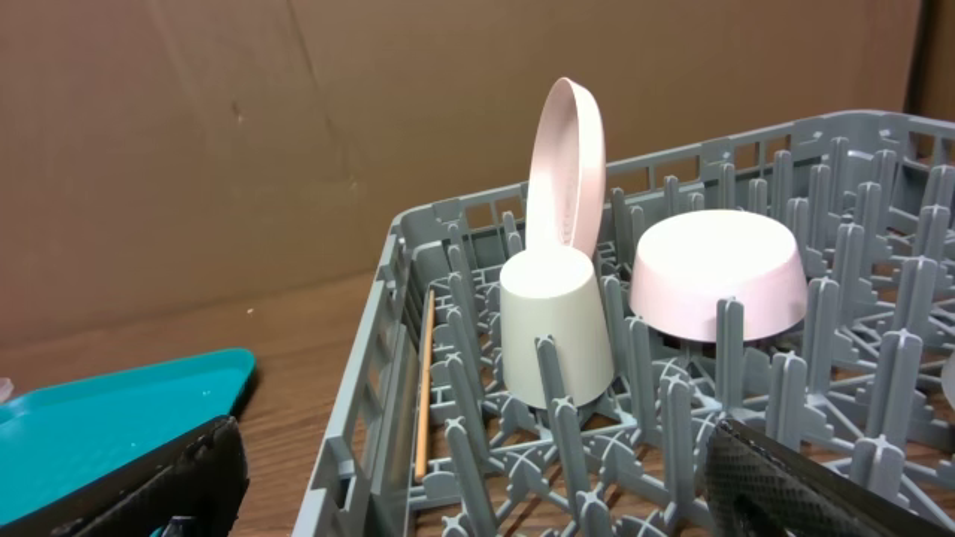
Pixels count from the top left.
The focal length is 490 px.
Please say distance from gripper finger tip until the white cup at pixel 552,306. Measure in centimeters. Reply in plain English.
Distance from the fingertips to the white cup at pixel 552,306: 18.4 centimetres.
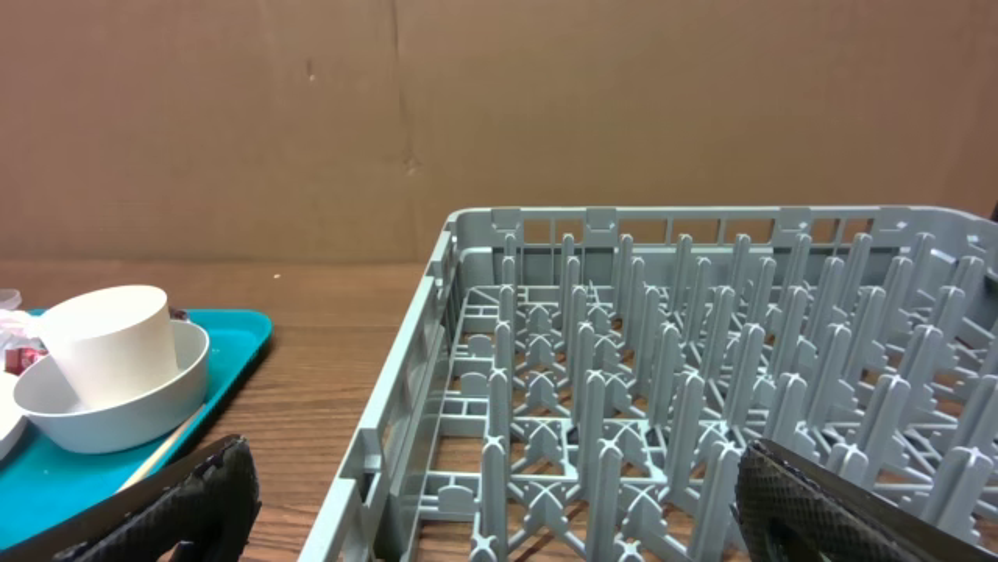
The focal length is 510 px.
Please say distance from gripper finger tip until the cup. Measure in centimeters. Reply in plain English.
Distance from the fingertips to the cup: 34.9 centimetres.
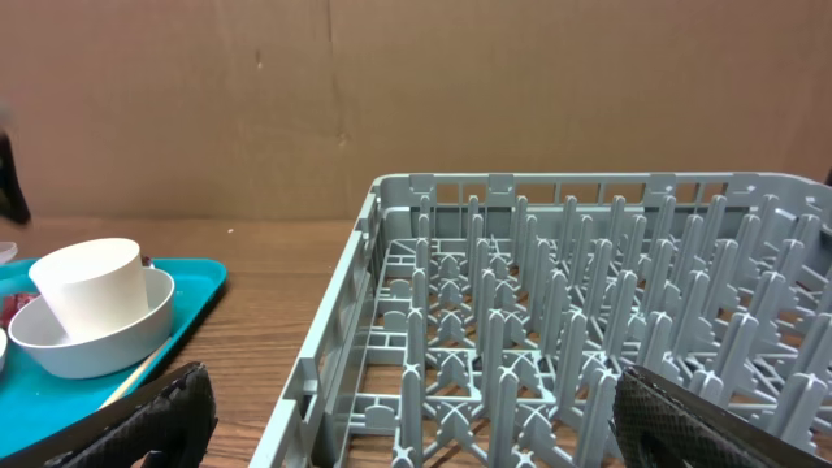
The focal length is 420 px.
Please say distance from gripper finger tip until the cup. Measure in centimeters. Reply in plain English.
Distance from the fingertips to the cup: 34.5 centimetres.
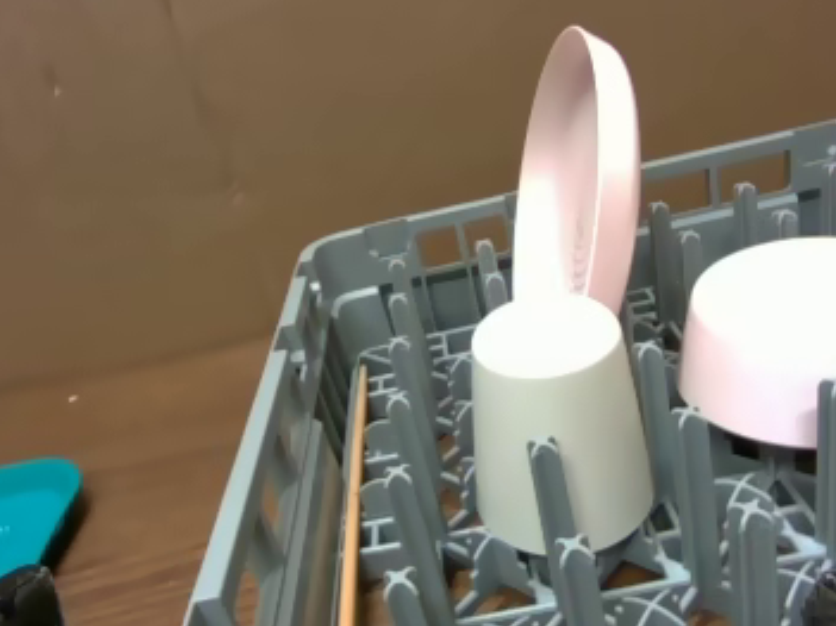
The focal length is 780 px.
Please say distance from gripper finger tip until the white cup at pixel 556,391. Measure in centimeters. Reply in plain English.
Distance from the fingertips to the white cup at pixel 556,391: 18.4 centimetres.
